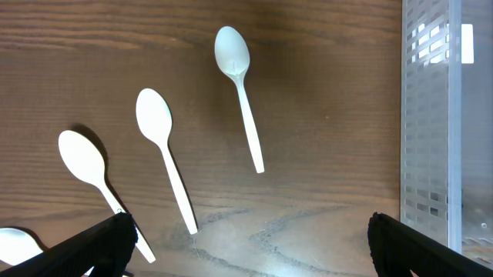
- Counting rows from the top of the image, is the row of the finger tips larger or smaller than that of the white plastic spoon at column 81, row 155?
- larger
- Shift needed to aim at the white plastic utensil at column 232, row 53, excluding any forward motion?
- left 1.8 centimeters; up 3.6 centimeters
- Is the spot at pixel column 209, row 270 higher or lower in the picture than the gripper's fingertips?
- lower
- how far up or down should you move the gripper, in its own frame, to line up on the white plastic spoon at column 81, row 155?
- down 6.2 centimeters
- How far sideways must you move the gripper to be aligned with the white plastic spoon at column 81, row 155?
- left 18.1 centimeters
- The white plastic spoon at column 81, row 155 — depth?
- approx. 26.9 centimeters
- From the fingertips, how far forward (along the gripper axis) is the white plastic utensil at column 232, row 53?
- approx. 22.1 centimeters
